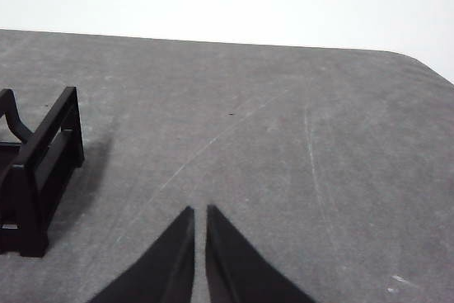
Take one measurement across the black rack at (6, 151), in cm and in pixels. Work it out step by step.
Actual size ~ 13.1 cm
Endpoints: (5, 251), (7, 89)
Size in pixels = sqrt((7 - 5)**2 + (251 - 89)**2) = 162 px
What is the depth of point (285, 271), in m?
0.264
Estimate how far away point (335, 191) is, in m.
0.346
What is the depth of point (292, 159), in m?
0.387
